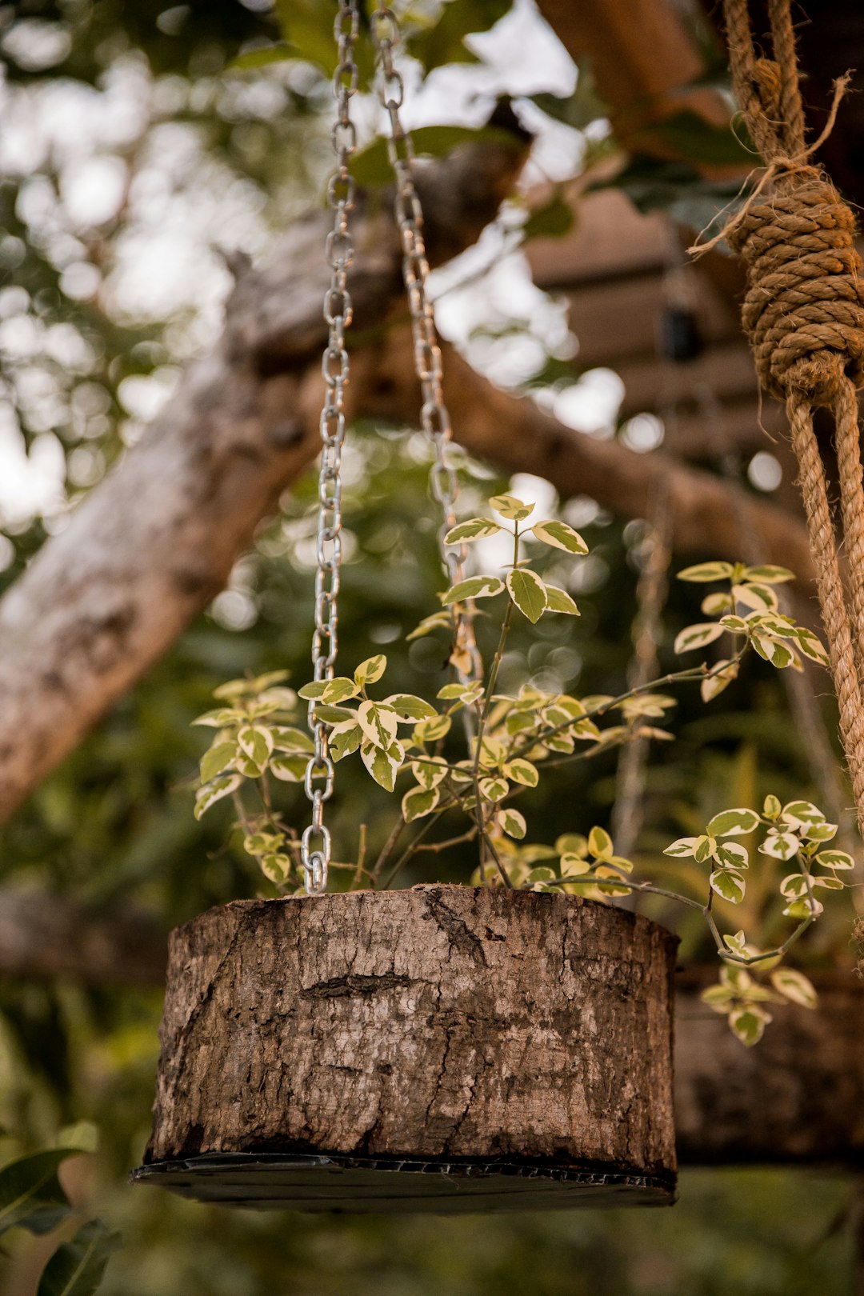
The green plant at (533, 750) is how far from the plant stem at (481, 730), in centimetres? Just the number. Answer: 9.6
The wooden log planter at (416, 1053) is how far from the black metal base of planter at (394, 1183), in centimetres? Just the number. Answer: 6.1
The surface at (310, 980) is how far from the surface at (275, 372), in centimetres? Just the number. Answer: 55.7
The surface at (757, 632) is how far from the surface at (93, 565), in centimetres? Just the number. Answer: 51.4
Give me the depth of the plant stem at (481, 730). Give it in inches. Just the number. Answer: 27.2
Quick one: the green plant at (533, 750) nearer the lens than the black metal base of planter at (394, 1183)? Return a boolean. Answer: false
